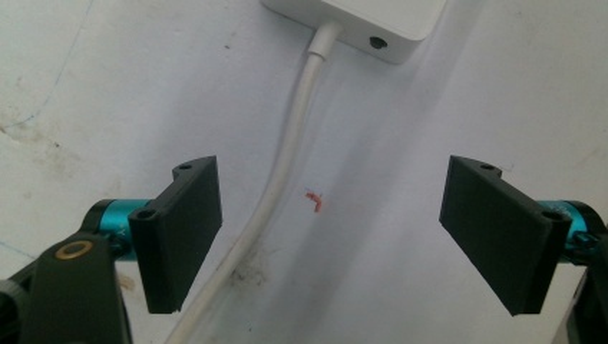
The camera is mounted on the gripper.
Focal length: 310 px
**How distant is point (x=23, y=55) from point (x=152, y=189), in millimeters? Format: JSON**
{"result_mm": 100}

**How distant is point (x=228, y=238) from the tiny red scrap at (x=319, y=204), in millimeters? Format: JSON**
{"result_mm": 51}

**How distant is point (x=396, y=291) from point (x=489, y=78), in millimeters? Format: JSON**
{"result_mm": 124}

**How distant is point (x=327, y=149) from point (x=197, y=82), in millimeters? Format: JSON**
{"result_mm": 78}

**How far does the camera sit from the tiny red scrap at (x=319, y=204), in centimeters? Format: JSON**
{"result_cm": 16.4}

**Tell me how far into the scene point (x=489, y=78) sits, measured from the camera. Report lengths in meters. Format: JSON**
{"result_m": 0.164}

